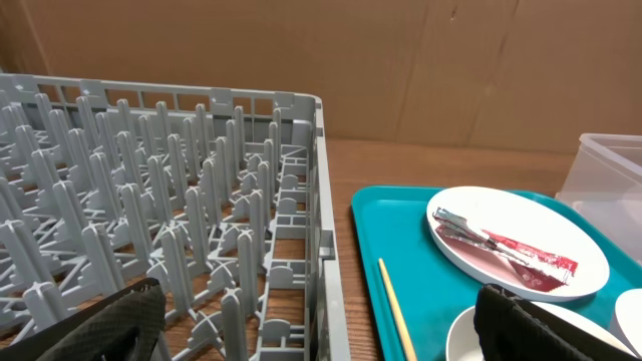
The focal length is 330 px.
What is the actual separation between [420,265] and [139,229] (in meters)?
0.27

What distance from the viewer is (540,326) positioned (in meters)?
0.07

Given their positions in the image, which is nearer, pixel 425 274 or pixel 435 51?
pixel 425 274

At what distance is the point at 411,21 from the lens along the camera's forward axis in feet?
1.68

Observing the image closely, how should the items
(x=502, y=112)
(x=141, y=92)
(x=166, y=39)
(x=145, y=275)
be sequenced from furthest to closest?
(x=502, y=112) → (x=166, y=39) → (x=141, y=92) → (x=145, y=275)

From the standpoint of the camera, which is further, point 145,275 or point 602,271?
point 602,271

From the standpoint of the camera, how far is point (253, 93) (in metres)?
0.48

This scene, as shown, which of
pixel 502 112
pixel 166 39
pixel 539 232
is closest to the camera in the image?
pixel 539 232

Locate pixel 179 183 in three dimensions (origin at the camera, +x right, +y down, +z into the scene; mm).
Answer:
(-167, 2, 380)

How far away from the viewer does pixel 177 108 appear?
0.49 meters

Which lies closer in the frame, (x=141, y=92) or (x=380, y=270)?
(x=380, y=270)

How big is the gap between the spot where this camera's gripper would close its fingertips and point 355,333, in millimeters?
198

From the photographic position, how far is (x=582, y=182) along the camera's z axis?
16.63 inches

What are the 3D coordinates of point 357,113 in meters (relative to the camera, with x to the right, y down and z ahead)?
(0.065, -0.123, 0.593)

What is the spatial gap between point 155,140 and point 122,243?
190 millimetres

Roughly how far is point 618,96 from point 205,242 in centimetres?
74.3

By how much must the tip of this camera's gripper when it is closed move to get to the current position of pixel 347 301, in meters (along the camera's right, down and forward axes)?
(0.024, 0.075, 0.201)

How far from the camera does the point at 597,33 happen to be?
20.90 inches

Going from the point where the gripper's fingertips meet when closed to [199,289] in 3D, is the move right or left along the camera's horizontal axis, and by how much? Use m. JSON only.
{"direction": "left", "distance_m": 0.109}

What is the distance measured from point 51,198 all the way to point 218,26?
0.34 metres

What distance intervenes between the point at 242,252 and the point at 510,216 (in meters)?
0.35

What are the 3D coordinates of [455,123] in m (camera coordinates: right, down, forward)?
(0.251, -0.108, 0.609)

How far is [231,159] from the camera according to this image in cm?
42.2

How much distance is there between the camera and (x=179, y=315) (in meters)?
0.26

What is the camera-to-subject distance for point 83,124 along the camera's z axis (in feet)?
1.44

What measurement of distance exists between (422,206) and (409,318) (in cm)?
18.5

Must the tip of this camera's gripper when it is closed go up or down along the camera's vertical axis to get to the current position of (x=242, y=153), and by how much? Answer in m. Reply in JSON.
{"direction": "up", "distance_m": 0.073}
